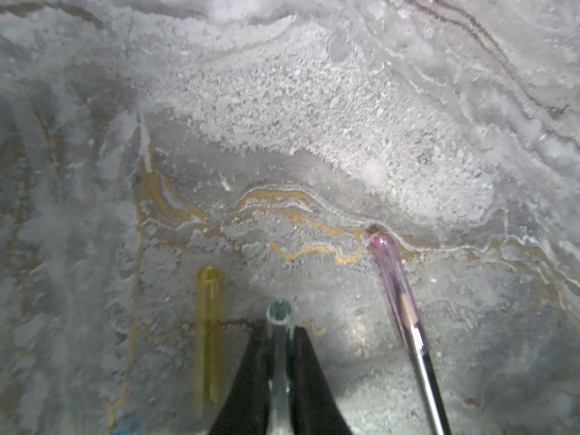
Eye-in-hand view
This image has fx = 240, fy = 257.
**Question:** In the actual world, the loose yellow cover at (207, 339) is how far from point (402, 245)? No need to be exact.
**Answer:** 9 centimeters

**Question:** how far is it point (169, 251) to point (186, 86)
No need to be exact.
**Answer:** 6 centimeters

**Question:** Depth of the loose yellow cover at (207, 339) from the viewer? No need to be exact.
**Answer:** 9 centimeters

**Question:** Please report the distance between the lens and point (203, 372). No need to be exact.
**Answer:** 9 centimeters

**Question:** Judging from the image, how far is point (203, 372) from point (64, 338)? No need to be exact.
**Answer:** 5 centimeters

**Question:** What distance is point (64, 338) from the camera at? No need to be exact.
**Answer:** 8 centimeters

**Question:** please estimate depth for point (139, 100)
No need to be exact.
**Answer:** 9 centimeters

**Question:** Distance from point (233, 153) to point (139, 100)? No need to be exact.
**Answer:** 4 centimeters

